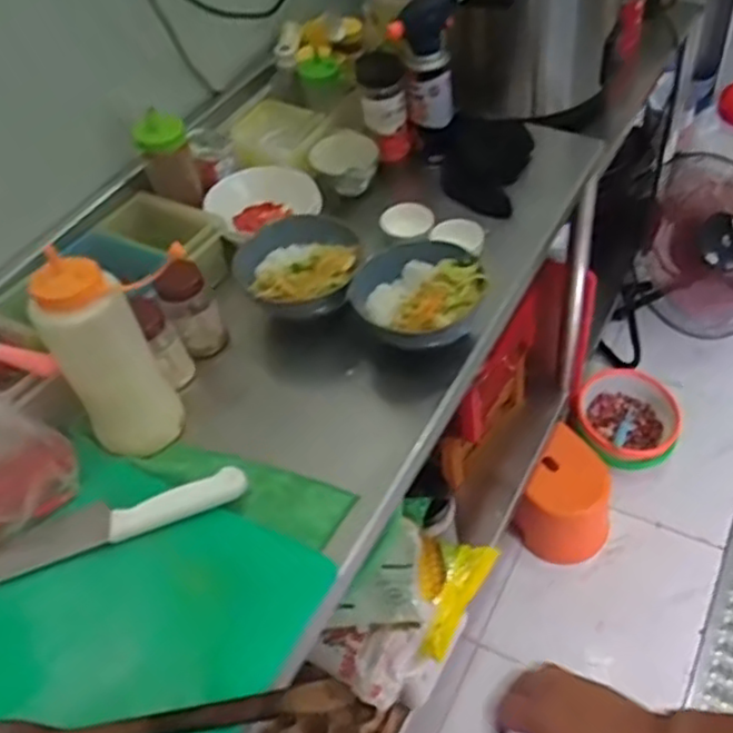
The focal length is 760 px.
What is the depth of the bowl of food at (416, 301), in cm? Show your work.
Opposite edges: (347, 294), (484, 294)
Real span: about 16.1 cm
Span in the image = 484 - 347 = 137 px
Depth = focal length * real span / span in the image = 760 * 16.1 / 137 = 89.3 cm
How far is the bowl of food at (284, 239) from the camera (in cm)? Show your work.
Opposite edges: (231, 266), (357, 266)
Real span: about 15.4 cm
Span in the image = 357 - 231 = 126 px
Depth = focal length * real span / span in the image = 760 * 15.4 / 126 = 92.9 cm
